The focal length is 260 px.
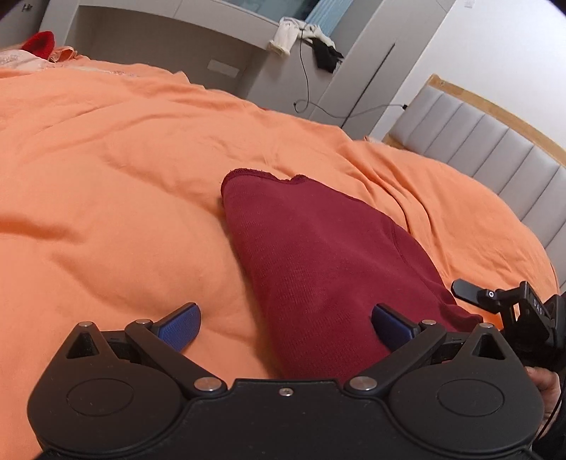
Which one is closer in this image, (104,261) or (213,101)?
(104,261)

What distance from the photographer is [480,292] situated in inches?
7.47

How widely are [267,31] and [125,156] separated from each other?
165.2 cm

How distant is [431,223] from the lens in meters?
0.479

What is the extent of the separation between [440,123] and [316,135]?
3.419 feet

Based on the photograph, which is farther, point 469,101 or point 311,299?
point 469,101

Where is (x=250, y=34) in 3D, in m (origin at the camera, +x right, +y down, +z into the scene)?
(-0.230, -1.327, 1.274)

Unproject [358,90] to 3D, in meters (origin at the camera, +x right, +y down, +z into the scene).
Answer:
(0.545, -1.169, 1.719)

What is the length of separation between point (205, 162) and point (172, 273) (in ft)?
0.552

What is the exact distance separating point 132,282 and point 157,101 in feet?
1.120

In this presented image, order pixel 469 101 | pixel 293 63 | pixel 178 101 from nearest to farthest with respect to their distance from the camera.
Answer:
pixel 178 101 → pixel 469 101 → pixel 293 63

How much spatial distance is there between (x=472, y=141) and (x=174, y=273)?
1.410m

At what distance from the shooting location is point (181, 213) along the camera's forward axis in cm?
20.0

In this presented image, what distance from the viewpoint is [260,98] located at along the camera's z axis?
1592 millimetres

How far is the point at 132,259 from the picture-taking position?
0.140 metres

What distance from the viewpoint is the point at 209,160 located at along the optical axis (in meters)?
0.286

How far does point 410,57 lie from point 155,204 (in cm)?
229.0

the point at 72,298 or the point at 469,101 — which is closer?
the point at 72,298

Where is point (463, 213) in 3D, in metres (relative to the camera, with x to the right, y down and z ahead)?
(0.422, -0.073, 0.528)

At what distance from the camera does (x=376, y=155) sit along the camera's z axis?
64.3 cm

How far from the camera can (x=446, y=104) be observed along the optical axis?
113.9 centimetres

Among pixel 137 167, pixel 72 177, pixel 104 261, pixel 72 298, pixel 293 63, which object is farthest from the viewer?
pixel 293 63

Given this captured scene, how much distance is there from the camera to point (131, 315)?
11.8cm
